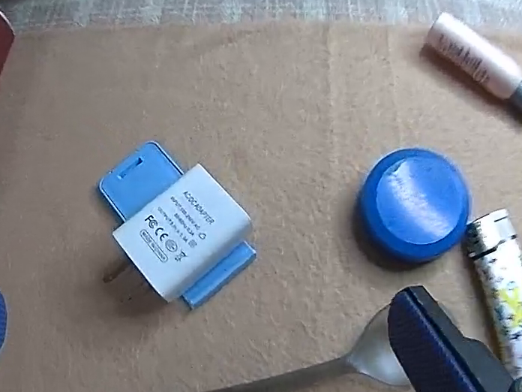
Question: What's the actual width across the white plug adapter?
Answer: ~1.8 inches

